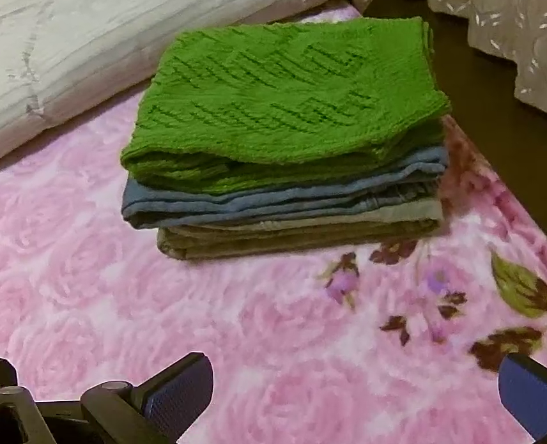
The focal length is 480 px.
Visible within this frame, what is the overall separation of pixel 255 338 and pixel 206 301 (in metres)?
0.068

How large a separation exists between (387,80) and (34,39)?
24.37 inches

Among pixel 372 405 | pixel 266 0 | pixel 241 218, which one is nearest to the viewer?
pixel 372 405

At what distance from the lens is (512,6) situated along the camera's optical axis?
102.2 centimetres

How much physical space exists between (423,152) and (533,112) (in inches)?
36.94

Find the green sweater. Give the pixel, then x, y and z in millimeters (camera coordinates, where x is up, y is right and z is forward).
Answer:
(289, 95), at (115, 13, 428)

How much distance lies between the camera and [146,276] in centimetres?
51.1

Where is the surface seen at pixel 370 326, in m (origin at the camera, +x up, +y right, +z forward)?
(-0.092, 0.085, 0.412)

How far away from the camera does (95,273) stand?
53.1 centimetres

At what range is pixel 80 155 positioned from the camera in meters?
0.648

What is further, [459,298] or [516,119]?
[516,119]

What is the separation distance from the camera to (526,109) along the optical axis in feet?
3.686

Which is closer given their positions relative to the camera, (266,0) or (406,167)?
(406,167)

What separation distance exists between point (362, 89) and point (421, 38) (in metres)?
0.079

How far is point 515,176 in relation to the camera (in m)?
1.034

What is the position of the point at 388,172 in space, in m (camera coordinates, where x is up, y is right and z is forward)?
(0.042, 0.097, 0.401)

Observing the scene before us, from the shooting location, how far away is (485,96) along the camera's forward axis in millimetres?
1175

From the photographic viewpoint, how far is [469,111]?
3.804 feet
